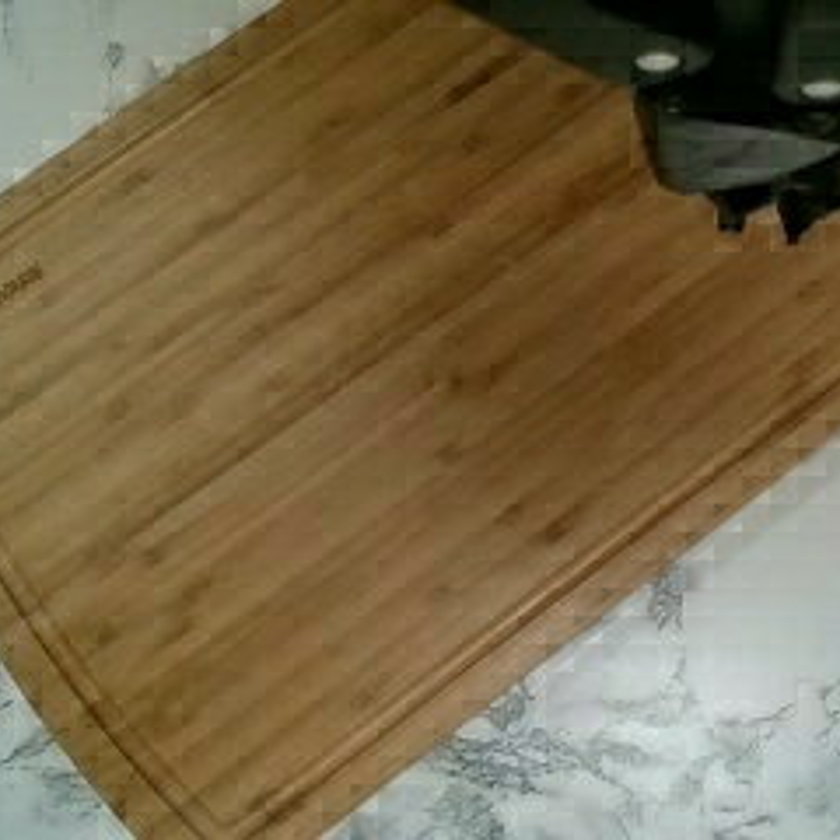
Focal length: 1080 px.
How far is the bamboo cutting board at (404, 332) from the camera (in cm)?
46.6
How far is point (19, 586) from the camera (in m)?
0.423
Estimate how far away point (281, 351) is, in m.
0.440
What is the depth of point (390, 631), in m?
0.413
